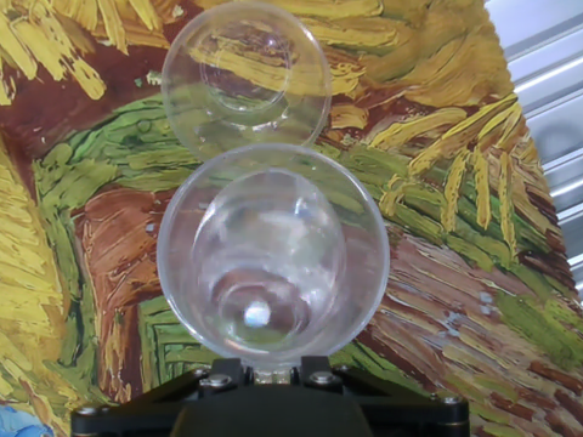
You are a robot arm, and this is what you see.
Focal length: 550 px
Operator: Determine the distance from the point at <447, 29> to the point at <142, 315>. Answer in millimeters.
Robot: about 272mm
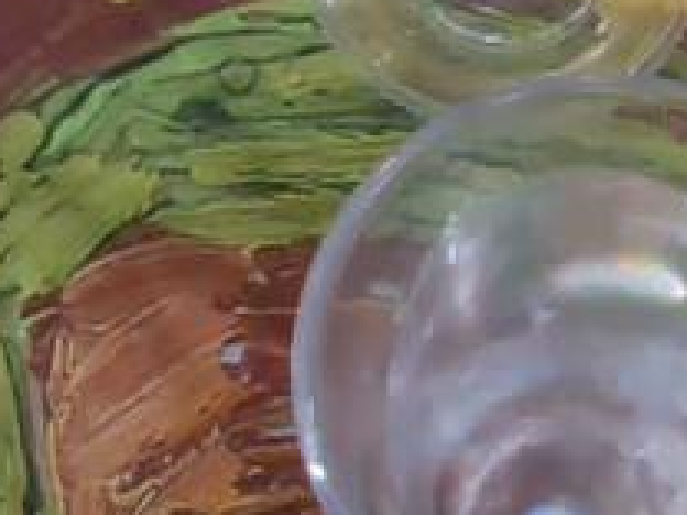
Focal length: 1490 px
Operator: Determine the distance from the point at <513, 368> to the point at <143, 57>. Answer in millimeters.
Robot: about 120mm
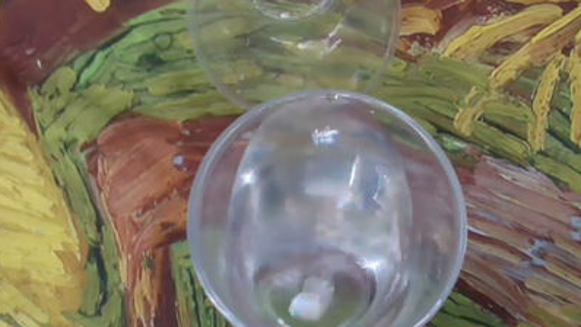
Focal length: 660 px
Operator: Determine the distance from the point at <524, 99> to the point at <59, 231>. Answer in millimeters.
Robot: about 269mm
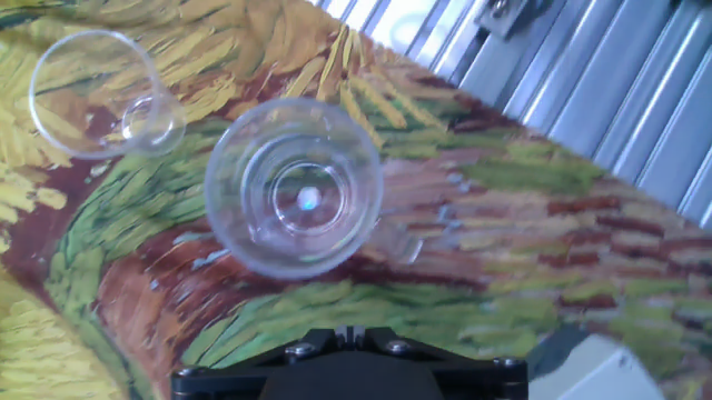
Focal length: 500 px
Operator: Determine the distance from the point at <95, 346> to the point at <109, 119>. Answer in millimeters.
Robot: about 170mm
